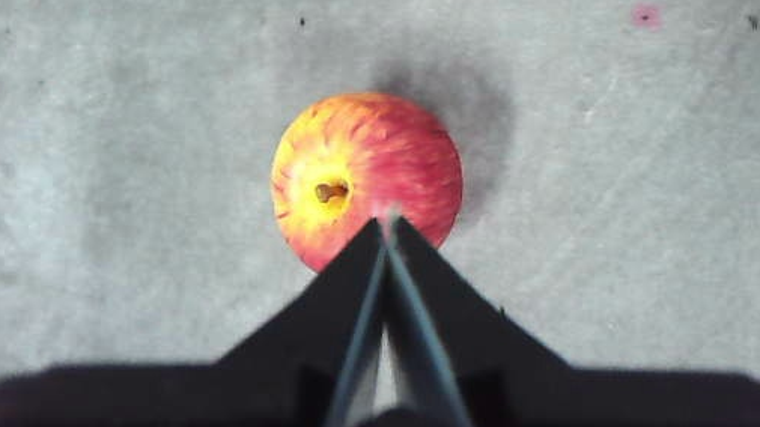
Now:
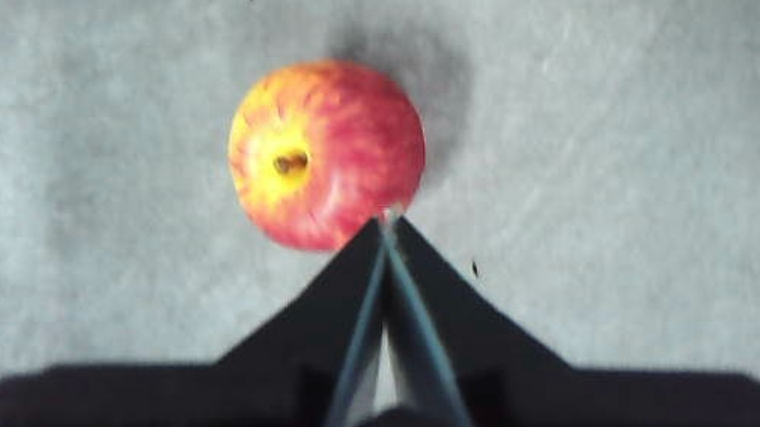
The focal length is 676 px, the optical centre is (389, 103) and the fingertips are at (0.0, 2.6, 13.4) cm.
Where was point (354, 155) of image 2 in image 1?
[395, 189]
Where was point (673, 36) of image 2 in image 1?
[720, 98]
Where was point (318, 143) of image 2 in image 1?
[360, 174]
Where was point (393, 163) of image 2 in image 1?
[432, 200]
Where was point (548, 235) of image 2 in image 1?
[580, 287]
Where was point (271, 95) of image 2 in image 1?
[319, 123]
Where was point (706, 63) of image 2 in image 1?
[752, 129]
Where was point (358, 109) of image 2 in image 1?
[403, 144]
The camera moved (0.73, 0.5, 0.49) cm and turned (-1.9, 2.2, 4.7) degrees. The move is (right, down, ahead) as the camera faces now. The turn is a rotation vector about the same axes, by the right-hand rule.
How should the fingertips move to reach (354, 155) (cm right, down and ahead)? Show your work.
Match in image 1: (395, 189)
Lens distortion: small
Without the rotation = (395, 189) rotated by (1.9, -2.2, -4.7) degrees = (375, 167)
Shift in x = 375 - 354 = 21 px
Pixels from centre = 375 - 389 = -14 px
Depth = (focal length · move right - pixels from centre · move ahead) / shift = (676 · 0.73 - (-14) · 0.49) / 21 = (493.48 - (-6.86)) / 21 = 500.34 / 21 = 23.8 cm
Right of the camera = (x - centre x) · depth / focal length = (354 - 389) · 23.8 / 676 = -1.2 cm
Down from the camera = (y - centre y) · depth / focal length = (155 - 103) · 23.8 / 676 = 1.8 cm
From the fingertips = (right, down, depth) - fingertips = (-1.2, 1.8, 23.8) - (0.0, 2.6, 13.4) = (-1.2, -0.8, 10.4) cm
Would closing now pinch that exact spot? no
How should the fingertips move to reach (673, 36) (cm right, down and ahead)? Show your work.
Match in image 1: (720, 98)
Lens distortion: small
Without the rotation = (720, 98) rotated by (1.9, -2.2, -4.7) degrees = (686, 50)
Shift in y = 50 - 36 = 14 px
Pixels from centre = 50 - 103 = -53 px
Depth = (focal length · move down - pixels from centre · move ahead) / shift = (676 · 0.5 - (-53) · 0.49) / 14 = (338 - (-25.97)) / 14 = 363.97 / 14 = 26.0 cm
Right of the camera = (x - centre x) · depth / focal length = (673 - 389) · 26.0 / 676 = 10.9 cm
Down from the camera = (y - centre y) · depth / focal length = (36 - 103) · 26.0 / 676 = -2.6 cm
From the fingertips = (right, down, depth) - fingertips = (10.9, -2.6, 26.0) - (0.0, 2.6, 13.4) = (10.9, -5.2, 12.6) cm
Would closing now pinch that exact spot? no
